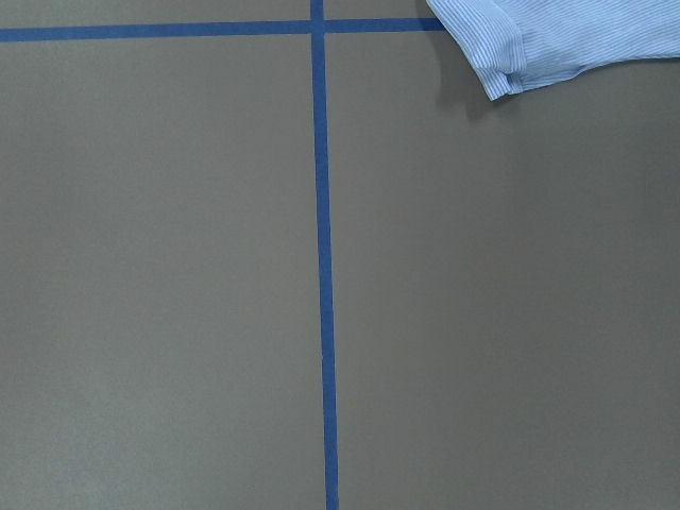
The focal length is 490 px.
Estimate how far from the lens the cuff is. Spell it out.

Thirty-five centimetres

